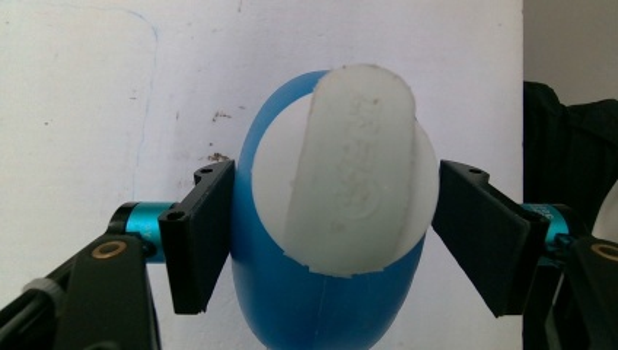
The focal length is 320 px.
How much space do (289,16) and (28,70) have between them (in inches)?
8.44

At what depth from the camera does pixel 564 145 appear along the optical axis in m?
0.348

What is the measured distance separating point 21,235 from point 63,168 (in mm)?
57

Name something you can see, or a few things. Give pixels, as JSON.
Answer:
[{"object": "white cap", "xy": [357, 164]}]

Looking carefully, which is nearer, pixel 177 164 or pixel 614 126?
pixel 177 164

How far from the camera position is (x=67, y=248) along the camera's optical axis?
0.233 m

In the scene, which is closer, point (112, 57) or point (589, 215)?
point (112, 57)

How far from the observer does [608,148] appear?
13.45 inches

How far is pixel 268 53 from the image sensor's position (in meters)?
0.255

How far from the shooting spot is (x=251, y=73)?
0.253 metres

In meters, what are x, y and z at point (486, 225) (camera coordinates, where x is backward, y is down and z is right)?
(-0.083, 0.013, 0.047)

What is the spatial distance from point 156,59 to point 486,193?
259 millimetres

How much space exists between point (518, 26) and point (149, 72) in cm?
30.7

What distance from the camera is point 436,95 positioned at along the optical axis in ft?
0.829

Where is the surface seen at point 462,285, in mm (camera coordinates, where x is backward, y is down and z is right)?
(-232, 82, 115)

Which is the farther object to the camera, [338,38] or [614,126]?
[614,126]

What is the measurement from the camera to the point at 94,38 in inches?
10.05

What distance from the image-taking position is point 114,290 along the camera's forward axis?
5.5 centimetres
